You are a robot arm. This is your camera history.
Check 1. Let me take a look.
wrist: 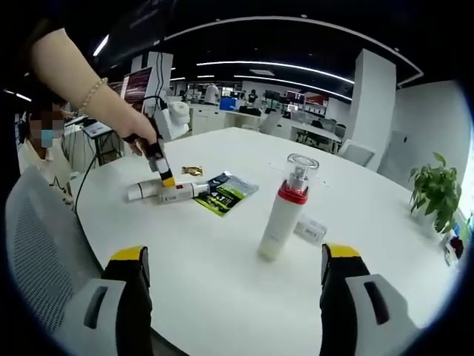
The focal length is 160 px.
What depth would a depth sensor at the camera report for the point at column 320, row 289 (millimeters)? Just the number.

175

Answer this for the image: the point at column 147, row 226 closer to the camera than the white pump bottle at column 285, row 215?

no

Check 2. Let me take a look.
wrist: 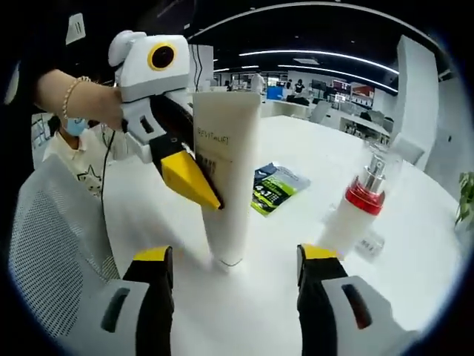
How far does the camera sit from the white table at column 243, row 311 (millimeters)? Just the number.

126

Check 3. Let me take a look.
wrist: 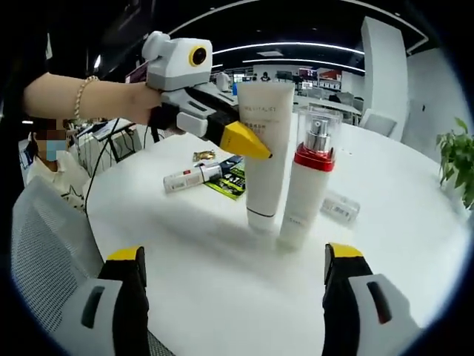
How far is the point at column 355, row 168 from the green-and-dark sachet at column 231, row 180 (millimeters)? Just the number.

338

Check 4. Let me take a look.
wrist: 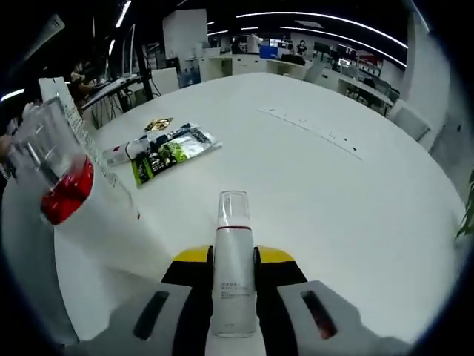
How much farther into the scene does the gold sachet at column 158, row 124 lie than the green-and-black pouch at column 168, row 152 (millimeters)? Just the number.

96

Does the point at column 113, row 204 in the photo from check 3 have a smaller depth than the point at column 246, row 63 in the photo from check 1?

yes

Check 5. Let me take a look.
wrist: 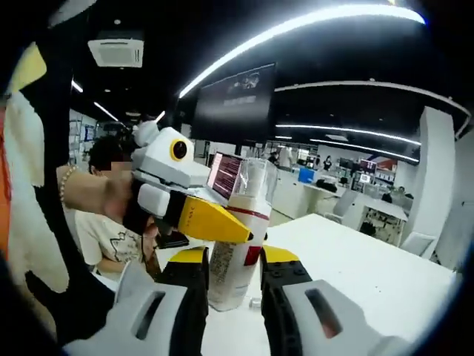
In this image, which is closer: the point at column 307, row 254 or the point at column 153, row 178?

point at column 153, row 178

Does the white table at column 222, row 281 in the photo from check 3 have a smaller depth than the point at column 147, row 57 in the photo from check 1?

yes

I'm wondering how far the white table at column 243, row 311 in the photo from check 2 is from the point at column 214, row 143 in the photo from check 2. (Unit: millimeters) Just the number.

172

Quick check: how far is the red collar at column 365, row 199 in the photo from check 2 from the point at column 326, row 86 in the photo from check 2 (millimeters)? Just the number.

6131

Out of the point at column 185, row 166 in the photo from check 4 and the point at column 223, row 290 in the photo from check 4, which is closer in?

point at column 223, row 290 in the photo from check 4

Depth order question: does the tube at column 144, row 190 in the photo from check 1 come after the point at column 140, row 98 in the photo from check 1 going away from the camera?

no

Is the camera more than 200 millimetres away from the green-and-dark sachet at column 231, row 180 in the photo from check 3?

yes

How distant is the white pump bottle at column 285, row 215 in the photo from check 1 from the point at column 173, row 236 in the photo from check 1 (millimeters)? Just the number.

192

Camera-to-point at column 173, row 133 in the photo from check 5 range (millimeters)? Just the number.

178

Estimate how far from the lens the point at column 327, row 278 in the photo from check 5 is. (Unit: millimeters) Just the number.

439

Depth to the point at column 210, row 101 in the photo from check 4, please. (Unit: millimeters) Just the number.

442

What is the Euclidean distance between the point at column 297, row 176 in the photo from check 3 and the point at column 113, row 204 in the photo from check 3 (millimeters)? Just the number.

370

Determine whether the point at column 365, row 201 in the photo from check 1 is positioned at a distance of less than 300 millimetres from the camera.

no

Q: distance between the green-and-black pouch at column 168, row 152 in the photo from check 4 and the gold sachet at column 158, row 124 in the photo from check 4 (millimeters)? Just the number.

156

